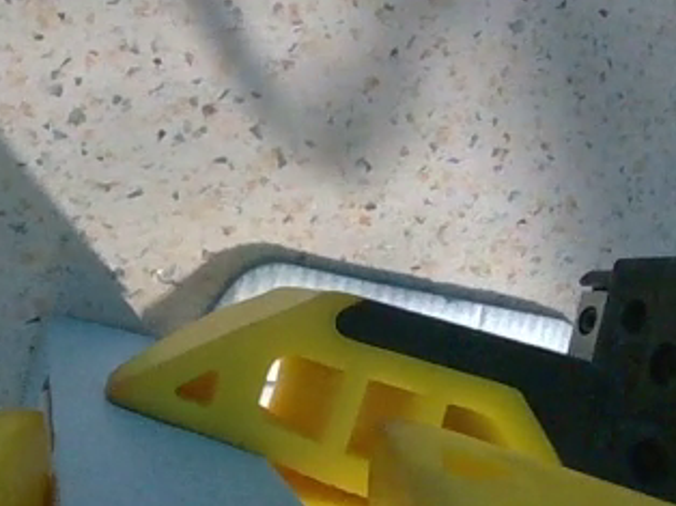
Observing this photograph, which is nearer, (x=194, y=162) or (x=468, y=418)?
(x=468, y=418)

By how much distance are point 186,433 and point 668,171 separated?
18.0 cm

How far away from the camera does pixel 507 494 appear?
0.078 m

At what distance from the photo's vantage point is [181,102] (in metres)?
0.176

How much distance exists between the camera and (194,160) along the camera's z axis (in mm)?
181

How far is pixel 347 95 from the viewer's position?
195 millimetres

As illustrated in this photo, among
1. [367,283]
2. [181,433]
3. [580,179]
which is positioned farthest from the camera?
[580,179]

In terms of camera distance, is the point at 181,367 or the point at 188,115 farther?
the point at 188,115

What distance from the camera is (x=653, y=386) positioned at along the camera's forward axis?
0.451 ft

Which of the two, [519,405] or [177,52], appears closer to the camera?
[519,405]

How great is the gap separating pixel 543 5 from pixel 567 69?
19mm

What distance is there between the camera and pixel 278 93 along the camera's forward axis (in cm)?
18.7

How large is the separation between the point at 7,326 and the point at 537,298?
5.52 inches

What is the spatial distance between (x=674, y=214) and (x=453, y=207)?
3.03 inches

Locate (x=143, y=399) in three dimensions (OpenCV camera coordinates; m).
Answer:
(-0.028, 0.021, 0.120)

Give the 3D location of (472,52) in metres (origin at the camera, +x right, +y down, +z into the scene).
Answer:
(0.032, -0.049, 0.209)

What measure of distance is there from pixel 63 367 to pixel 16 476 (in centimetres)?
6.3

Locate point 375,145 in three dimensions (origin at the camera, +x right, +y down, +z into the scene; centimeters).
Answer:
(0.9, -2.6, 20.2)

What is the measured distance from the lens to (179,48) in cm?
17.2

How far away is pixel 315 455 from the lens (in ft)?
0.392

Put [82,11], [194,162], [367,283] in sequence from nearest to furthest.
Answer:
[82,11] → [194,162] → [367,283]

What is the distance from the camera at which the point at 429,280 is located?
22.1 centimetres
